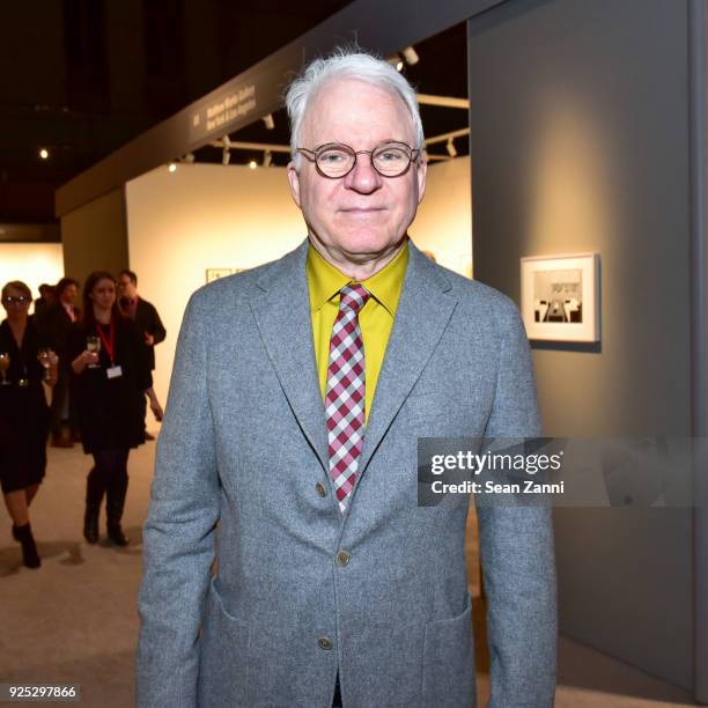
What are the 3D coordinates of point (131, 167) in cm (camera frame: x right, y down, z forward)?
(-320, -269, 1144)

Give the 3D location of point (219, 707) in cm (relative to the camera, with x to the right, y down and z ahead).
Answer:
(-26, 69, 155)

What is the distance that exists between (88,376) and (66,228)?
11960 mm

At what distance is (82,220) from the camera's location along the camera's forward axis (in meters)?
15.0

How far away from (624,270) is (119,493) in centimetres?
417

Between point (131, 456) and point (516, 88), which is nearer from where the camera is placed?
point (516, 88)

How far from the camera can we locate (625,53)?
12.3 feet

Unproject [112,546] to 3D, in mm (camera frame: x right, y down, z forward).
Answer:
(-1857, 1483, 6125)

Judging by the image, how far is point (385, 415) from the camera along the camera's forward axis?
1.43 metres

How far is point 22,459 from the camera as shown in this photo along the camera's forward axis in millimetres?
5516

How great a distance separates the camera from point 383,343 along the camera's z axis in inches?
61.6

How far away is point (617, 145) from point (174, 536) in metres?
3.18

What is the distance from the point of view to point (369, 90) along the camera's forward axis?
1.46 metres

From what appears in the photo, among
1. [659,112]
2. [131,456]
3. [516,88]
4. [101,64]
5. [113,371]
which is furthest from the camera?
[101,64]

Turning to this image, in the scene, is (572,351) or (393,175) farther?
(572,351)

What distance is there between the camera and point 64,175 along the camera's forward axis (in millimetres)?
19578

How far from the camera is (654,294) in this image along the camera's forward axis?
3699 millimetres

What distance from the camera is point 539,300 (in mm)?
4328

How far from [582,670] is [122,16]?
1452 cm

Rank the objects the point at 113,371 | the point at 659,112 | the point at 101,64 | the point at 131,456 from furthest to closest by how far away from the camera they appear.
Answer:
the point at 101,64
the point at 131,456
the point at 113,371
the point at 659,112

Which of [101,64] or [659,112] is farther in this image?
[101,64]

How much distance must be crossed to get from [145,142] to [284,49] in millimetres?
4656

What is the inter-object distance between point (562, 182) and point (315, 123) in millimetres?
2989
